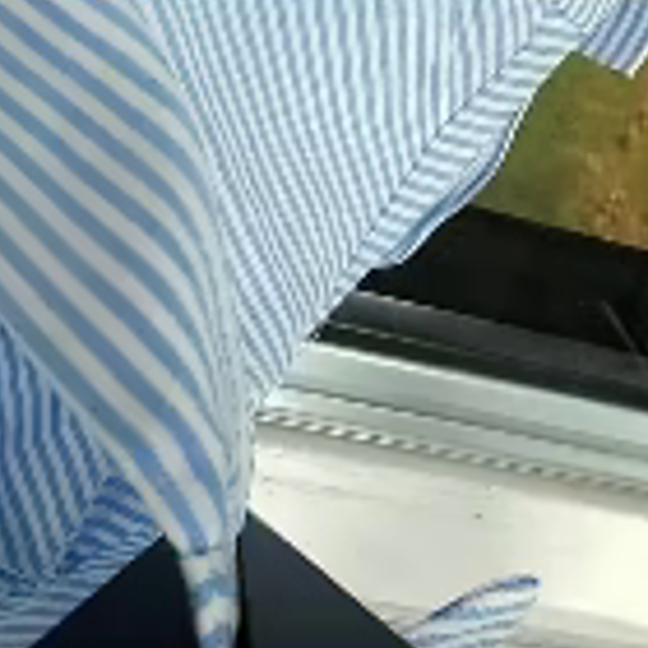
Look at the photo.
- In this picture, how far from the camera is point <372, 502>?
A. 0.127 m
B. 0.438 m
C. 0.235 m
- B
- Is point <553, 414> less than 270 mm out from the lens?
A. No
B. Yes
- A
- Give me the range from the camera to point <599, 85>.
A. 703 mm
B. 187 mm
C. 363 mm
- C
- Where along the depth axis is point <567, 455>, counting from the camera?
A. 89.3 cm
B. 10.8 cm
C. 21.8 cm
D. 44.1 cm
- D
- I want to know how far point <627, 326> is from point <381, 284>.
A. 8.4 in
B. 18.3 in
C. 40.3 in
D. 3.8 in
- D
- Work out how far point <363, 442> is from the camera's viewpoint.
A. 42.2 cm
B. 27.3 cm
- A
